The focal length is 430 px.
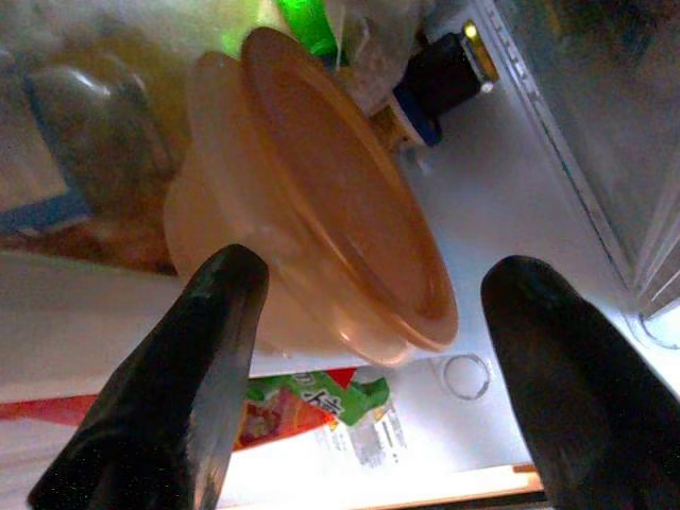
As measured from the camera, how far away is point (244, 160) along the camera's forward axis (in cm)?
10.9

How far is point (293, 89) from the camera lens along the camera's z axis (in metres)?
0.18

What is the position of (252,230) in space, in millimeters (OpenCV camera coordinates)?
(-23, -6, 110)

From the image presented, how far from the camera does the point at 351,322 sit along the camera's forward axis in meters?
0.12

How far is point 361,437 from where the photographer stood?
504mm

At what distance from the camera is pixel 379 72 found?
369 mm

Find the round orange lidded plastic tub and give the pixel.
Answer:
[319, 201]

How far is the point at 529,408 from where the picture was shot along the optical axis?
0.08 meters

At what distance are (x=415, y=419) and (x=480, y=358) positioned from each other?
0.10 metres

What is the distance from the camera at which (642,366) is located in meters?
0.06

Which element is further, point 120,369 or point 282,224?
point 282,224

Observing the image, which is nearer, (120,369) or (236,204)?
(120,369)

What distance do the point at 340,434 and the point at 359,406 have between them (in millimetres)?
131

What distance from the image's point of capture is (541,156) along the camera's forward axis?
17.60 inches

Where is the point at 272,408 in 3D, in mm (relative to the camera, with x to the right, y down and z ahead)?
(-71, 155, 435)

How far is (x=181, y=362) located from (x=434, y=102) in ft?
1.53

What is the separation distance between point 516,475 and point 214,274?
0.44m

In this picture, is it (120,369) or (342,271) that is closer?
(120,369)
